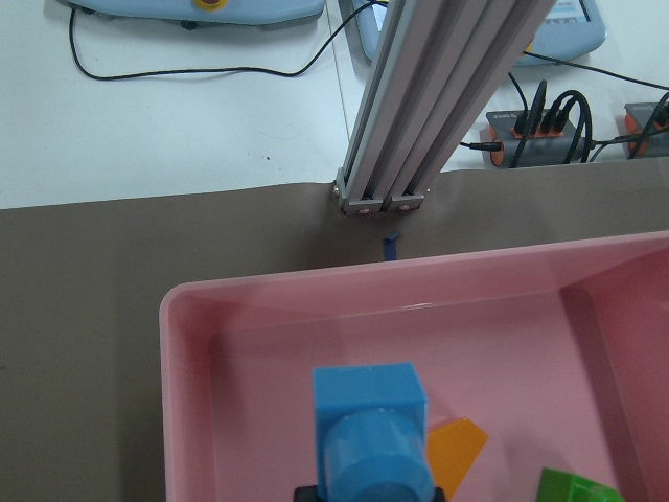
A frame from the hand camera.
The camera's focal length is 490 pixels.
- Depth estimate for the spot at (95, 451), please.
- 316 mm
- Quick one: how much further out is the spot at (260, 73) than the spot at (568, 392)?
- 186 mm
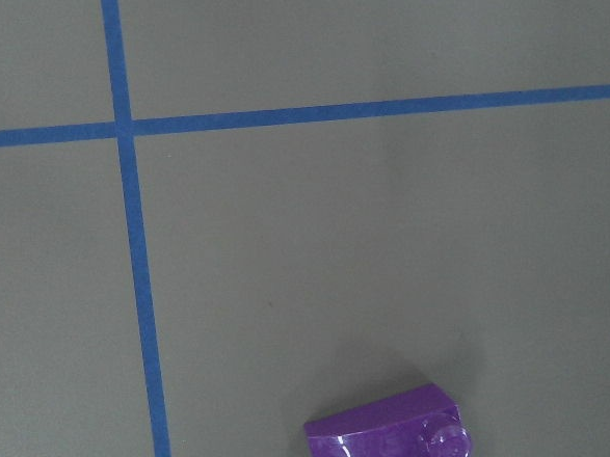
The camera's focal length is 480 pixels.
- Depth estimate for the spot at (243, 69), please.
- 304 mm
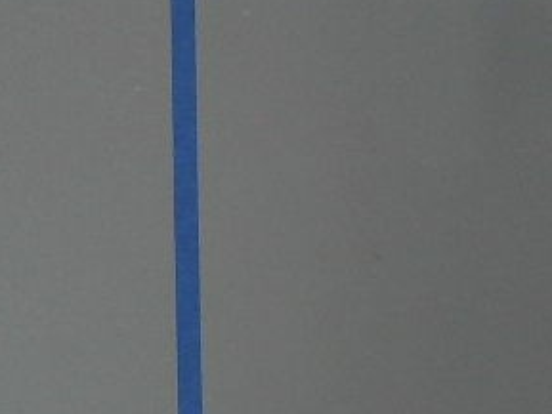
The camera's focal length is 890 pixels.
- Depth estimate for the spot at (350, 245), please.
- 364 mm
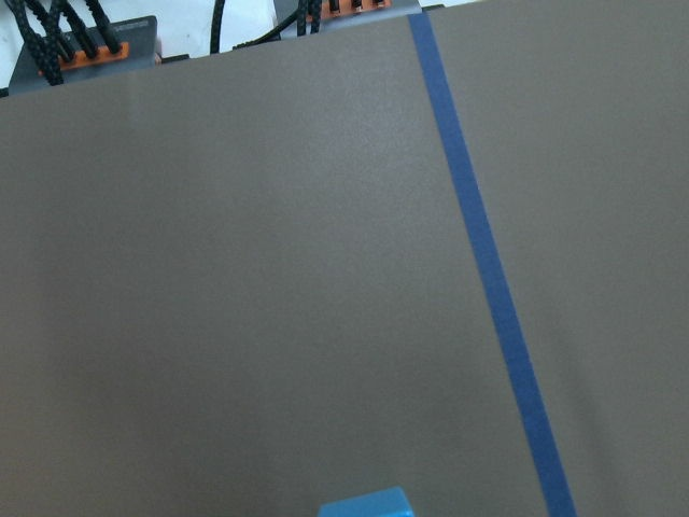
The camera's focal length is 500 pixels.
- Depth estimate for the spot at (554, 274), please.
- 208 mm
